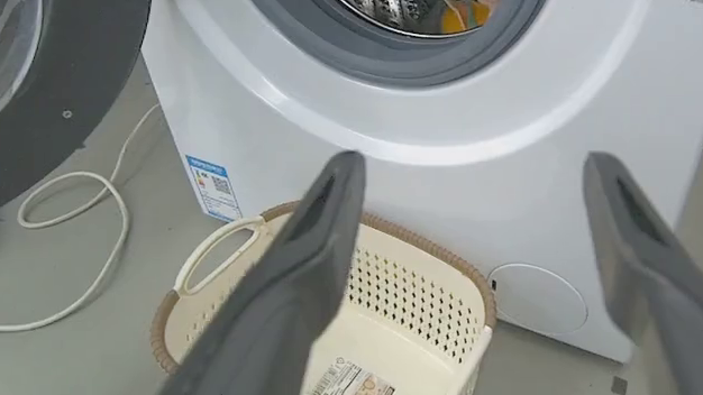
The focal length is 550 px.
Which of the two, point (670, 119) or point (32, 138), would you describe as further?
point (32, 138)

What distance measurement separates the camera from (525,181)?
1.623 ft

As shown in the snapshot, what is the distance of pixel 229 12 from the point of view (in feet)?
1.95

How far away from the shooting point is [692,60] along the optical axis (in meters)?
0.34

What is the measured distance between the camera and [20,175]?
0.57 m

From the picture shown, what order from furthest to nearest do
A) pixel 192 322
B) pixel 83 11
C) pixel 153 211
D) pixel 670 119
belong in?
pixel 153 211, pixel 192 322, pixel 83 11, pixel 670 119

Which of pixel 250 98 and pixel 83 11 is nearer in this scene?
pixel 83 11

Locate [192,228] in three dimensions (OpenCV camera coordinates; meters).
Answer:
(-0.233, 0.044, 0.896)

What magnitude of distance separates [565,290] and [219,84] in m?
0.44

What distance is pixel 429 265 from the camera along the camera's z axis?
1.981 feet

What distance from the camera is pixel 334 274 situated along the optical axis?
9.3 cm

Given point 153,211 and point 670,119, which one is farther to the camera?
point 153,211

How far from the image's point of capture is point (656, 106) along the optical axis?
1.237 ft

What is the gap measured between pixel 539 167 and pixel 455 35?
0.15 meters

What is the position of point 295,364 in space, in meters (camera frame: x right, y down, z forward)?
(-0.007, 0.023, 0.084)

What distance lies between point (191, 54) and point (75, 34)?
12.9cm

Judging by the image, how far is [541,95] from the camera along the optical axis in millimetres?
446

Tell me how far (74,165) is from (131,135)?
0.11 m

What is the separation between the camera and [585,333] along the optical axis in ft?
1.93

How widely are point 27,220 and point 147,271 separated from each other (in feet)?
0.86

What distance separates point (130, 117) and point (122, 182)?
21.1cm

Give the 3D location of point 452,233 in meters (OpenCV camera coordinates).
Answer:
(0.109, 0.040, 0.598)

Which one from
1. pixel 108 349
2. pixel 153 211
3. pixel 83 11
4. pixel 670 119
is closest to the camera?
pixel 670 119
